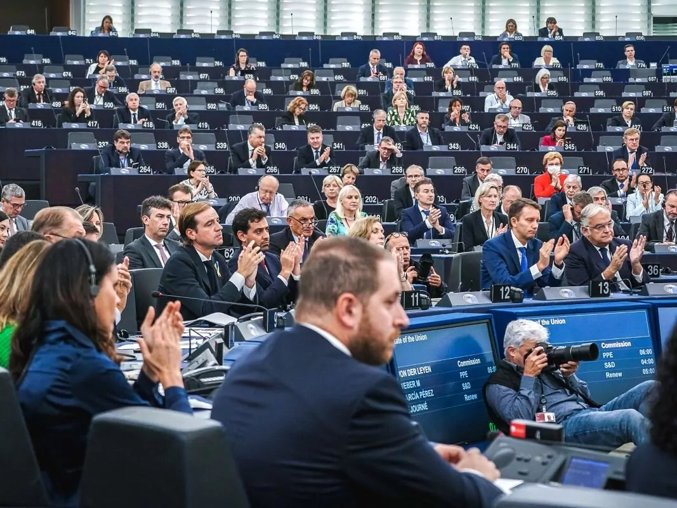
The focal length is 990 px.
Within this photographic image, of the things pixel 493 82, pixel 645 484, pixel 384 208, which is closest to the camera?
pixel 645 484

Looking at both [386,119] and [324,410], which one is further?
[386,119]

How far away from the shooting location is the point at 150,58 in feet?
52.9

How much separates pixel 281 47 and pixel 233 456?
50.2ft

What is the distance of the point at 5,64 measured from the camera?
14495 mm

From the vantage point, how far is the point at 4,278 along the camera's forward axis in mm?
2719

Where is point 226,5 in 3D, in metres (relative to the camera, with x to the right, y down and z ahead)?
(-2.26, -5.02, 19.97)

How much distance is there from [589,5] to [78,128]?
1272 centimetres

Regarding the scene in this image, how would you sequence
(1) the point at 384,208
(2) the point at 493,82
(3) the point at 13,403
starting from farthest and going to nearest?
(2) the point at 493,82
(1) the point at 384,208
(3) the point at 13,403

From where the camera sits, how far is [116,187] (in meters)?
9.44

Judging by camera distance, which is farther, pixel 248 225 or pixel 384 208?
pixel 384 208

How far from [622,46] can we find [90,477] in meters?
16.2

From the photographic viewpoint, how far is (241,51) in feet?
48.4

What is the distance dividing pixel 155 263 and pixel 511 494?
467cm

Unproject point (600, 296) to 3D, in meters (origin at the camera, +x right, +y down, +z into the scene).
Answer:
(1.28, 0.21, 4.82)

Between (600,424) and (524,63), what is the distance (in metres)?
13.4

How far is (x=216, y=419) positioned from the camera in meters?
1.95

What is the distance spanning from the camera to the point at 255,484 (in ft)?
6.15

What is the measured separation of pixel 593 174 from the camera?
10.8 m

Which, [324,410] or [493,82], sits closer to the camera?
[324,410]

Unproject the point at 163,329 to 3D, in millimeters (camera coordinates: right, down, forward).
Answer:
(-444, 191, 2509)

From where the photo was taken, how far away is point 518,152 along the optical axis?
11.2 meters

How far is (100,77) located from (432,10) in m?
9.55
